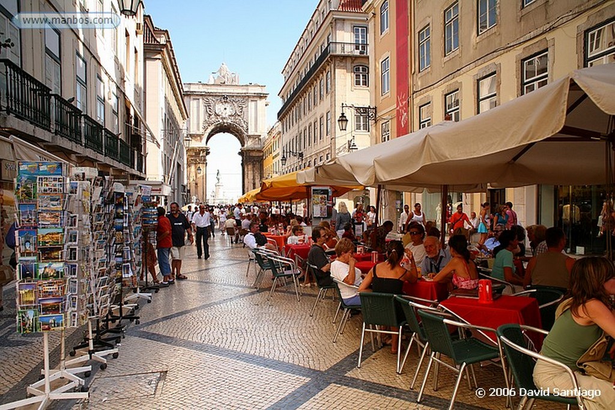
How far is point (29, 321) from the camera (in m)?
4.11
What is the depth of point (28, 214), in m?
4.11
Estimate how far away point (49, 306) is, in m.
4.16
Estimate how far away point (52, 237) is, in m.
4.14
